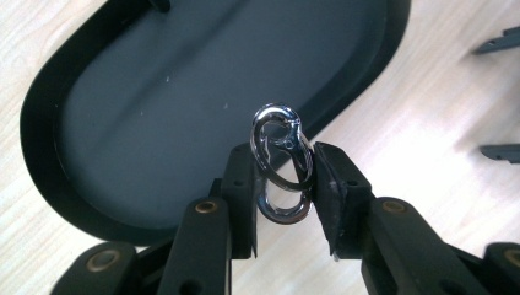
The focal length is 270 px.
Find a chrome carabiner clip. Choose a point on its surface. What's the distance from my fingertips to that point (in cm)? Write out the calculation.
Where the fingertips would meet: at (284, 162), depth: about 11.2 cm
Chrome carabiner clip: at (275, 113), depth: about 9.3 cm
Ahead = object depth - fingertip depth = 9.3 - 11.2 = -1.9 cm
Right of the fingertips: about -0.5 cm
Down from the fingertips: about -1.8 cm
Total distance = sqrt(ahead^2 + right^2 + down^2) = sqrt((-1.9)^2 + (-0.5)^2 + (-1.8)^2) = 2.7 cm
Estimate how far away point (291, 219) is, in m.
0.09
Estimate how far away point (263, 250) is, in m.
0.23
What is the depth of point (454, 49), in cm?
22.3
